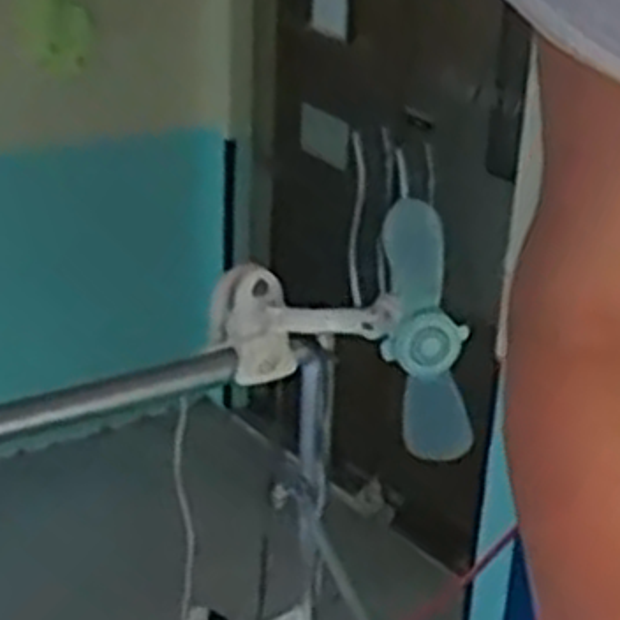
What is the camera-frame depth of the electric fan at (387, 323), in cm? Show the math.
Opposite edges: (416, 197), (416, 458)
Real size parallel to the image plane ≈ 29.4 cm
Size in pixels = 458 − 197 = 261 px
Focal length ≈ 1240 px
Distance from the camera = focal length × real size ÷ size in pixels = 1240 × 29.4 ÷ 261 = 139.7 cm
